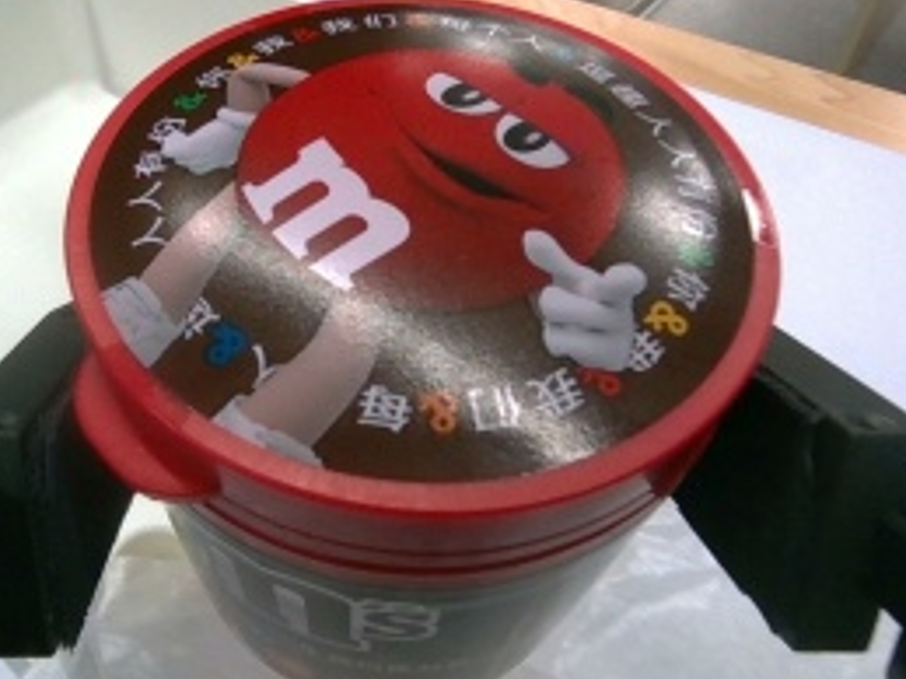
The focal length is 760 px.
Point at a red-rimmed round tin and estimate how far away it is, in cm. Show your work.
Location: (421, 253)
Endpoints: (143, 83), (636, 519)
Apparent size = sqrt((636 - 143)^2 + (519 - 83)^2) = 658 px
Actual size: about 6.7 cm
Distance = focal length * actual size / apparent size = 760 * 6.7 / 658 = 7.7 cm
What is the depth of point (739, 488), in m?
0.081
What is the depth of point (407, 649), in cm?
7.8
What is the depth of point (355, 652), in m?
0.080
